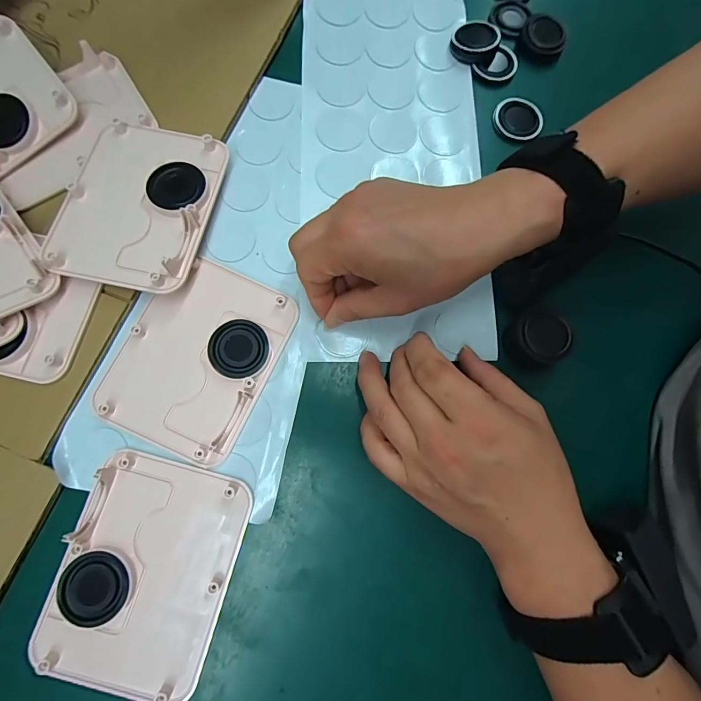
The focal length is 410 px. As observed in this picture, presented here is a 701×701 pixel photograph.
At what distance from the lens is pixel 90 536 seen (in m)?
0.24

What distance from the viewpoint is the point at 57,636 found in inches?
9.16

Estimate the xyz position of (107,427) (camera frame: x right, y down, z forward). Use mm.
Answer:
(-156, 50, 260)

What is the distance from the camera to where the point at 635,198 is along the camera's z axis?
0.23 meters

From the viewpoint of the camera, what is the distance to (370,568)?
10.05 inches

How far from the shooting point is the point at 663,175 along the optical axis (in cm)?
21.8

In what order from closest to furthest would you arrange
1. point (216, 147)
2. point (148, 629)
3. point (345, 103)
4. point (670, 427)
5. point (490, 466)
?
point (490, 466), point (148, 629), point (670, 427), point (216, 147), point (345, 103)

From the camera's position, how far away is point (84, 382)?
265 mm

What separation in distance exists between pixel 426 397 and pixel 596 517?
135 millimetres

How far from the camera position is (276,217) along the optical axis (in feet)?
1.00

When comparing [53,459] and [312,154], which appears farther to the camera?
[312,154]

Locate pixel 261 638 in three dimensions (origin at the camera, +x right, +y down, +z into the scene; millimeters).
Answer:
(-54, 173, 245)

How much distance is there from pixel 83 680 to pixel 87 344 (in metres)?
0.20

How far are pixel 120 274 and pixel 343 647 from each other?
10.75 inches

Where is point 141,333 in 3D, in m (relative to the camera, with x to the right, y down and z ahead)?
(-0.141, -0.012, 0.273)

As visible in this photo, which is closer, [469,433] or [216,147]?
[469,433]

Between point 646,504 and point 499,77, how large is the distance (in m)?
0.34

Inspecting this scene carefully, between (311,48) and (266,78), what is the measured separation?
0.05m

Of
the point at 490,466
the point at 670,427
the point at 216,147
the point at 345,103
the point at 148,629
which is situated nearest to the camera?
the point at 490,466

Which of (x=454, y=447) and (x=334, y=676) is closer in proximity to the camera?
(x=454, y=447)

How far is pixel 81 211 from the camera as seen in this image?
0.28 metres

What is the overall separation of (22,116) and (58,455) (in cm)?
24.2

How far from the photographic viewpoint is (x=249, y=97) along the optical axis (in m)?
0.32
